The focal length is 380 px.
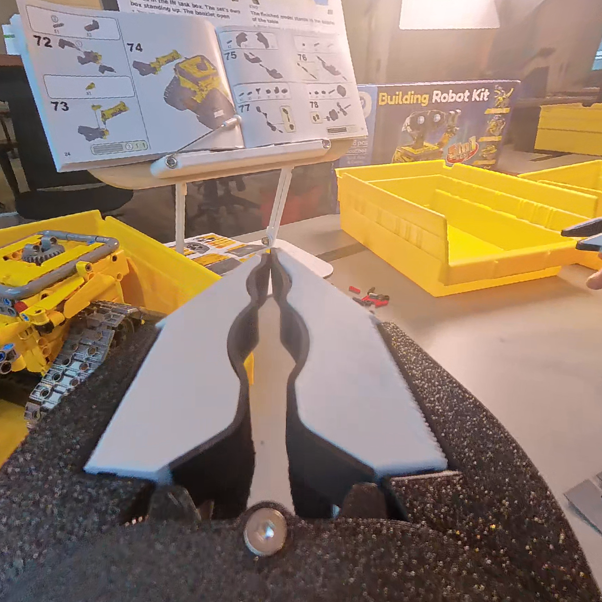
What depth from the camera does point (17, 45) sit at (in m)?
0.284

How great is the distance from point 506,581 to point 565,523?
0.060 ft

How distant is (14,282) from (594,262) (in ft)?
2.112

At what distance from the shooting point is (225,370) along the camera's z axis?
0.083 metres

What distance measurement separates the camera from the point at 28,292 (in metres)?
0.224

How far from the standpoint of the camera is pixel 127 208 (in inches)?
119.86

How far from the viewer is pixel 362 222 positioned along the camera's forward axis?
1.915 feet

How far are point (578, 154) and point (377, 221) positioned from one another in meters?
0.720

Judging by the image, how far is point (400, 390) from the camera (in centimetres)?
8.1

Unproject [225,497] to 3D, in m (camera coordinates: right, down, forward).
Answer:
(-0.047, 0.119, 0.227)

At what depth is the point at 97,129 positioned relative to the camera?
1.041 ft

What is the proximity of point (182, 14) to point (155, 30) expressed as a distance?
0.154 ft

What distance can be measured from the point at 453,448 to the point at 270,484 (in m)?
0.204

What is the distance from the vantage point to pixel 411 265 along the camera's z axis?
1.590 ft

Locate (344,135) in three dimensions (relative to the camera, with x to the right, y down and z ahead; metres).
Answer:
(0.052, -0.209, 0.474)

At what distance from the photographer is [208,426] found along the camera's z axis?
7.0cm

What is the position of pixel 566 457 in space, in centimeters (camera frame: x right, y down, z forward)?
(17.9, 10.6, 27.0)

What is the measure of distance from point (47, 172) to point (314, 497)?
7.719ft
